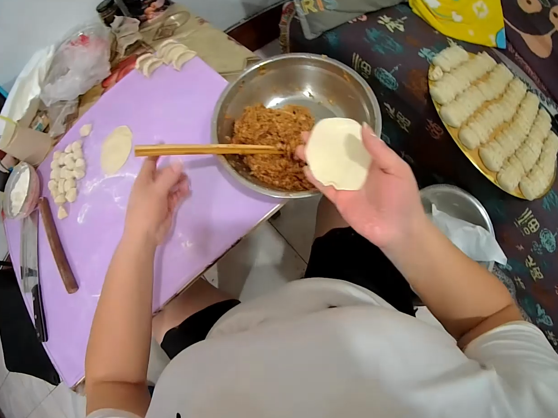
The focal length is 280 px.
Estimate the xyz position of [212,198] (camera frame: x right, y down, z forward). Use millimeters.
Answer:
(-109, -17, 446)

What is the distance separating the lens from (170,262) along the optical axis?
1.399 feet

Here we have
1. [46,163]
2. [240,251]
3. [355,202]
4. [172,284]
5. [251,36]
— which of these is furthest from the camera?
[251,36]

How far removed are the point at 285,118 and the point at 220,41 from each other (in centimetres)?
29.1

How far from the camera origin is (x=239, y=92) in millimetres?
427

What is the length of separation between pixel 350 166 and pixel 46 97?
674 millimetres

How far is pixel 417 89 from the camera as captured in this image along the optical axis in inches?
21.97

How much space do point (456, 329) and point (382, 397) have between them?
215 millimetres

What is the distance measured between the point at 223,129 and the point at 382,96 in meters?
0.457

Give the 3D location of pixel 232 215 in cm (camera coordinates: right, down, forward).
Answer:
(-7.2, 1.0, 43.4)

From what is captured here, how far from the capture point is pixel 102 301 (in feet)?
0.929

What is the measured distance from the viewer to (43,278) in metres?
0.443

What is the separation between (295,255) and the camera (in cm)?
94.6

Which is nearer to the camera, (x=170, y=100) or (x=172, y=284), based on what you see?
(x=172, y=284)

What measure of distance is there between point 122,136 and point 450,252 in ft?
1.921

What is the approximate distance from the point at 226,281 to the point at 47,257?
1.973 ft

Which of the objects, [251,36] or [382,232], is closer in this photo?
[382,232]

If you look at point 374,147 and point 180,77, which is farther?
point 180,77

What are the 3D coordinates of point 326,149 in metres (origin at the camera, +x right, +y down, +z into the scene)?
(0.052, -0.065, 0.301)

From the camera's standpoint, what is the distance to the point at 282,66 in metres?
0.422

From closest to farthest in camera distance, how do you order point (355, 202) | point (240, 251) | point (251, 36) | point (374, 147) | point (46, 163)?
point (374, 147)
point (355, 202)
point (46, 163)
point (240, 251)
point (251, 36)

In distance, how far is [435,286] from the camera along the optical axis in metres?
0.264

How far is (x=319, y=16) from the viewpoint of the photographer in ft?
2.011
